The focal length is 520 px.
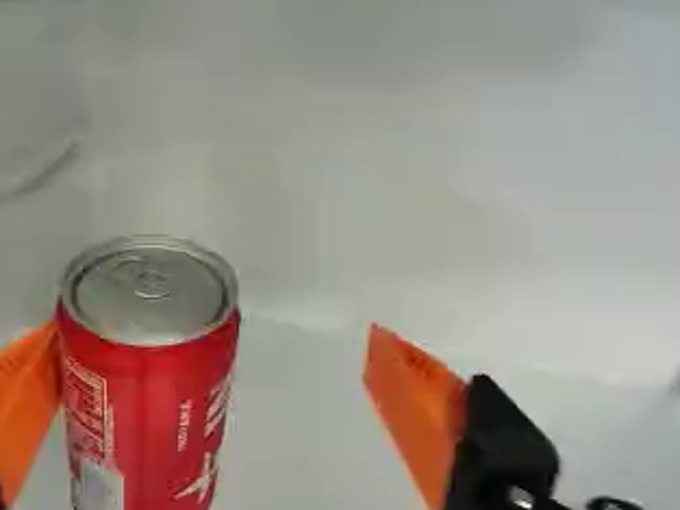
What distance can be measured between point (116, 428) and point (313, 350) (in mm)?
177

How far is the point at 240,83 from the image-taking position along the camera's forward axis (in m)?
0.262

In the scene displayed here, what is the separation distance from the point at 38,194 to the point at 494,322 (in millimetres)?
262

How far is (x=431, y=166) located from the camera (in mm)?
287

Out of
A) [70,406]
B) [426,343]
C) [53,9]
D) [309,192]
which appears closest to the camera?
[70,406]

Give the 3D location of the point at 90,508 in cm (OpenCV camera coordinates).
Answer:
(-8.6, 8.9, 16.9)

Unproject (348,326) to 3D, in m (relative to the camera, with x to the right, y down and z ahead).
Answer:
(0.003, 0.044, 0.331)

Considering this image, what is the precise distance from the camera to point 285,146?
278mm

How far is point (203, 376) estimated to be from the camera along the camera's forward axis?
150 millimetres

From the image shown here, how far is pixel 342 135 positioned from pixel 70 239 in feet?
0.524

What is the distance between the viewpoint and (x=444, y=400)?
15.2 centimetres

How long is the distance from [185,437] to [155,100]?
183mm

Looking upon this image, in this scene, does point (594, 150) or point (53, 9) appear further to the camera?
point (594, 150)

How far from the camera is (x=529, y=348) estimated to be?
0.340m

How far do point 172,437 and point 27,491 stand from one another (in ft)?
0.334

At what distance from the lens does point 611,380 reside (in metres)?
0.350

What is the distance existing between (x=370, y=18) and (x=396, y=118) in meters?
0.050

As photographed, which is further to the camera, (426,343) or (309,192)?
(426,343)

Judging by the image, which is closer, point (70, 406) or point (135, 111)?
point (70, 406)

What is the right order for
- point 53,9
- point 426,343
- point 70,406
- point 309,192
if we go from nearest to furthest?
point 70,406, point 53,9, point 309,192, point 426,343

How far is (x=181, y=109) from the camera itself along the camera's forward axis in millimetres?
266

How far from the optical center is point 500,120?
0.908 feet

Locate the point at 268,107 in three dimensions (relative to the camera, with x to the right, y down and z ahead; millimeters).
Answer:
(-38, -77, 268)
